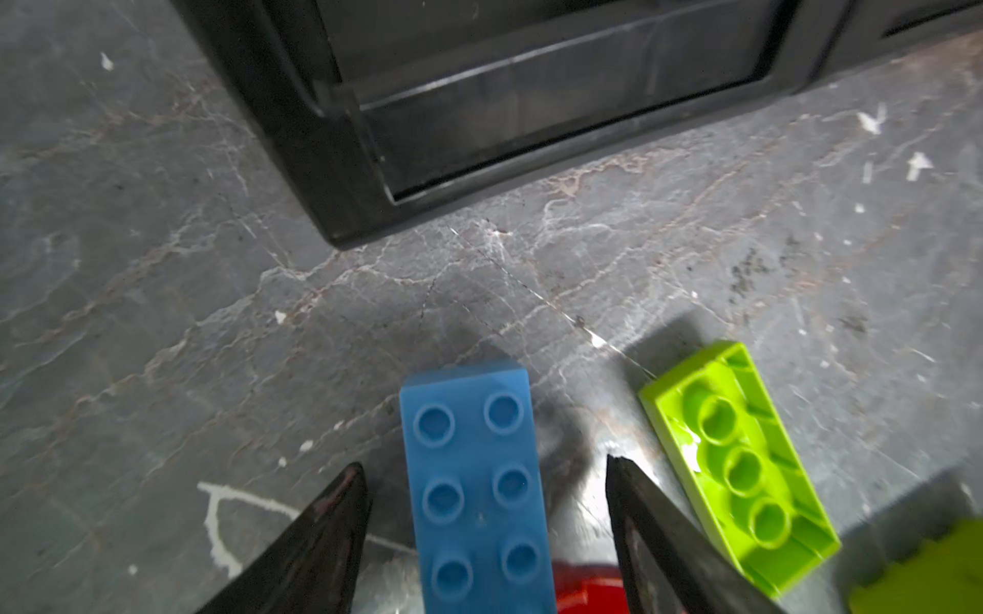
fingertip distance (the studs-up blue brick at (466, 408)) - 1.1 in
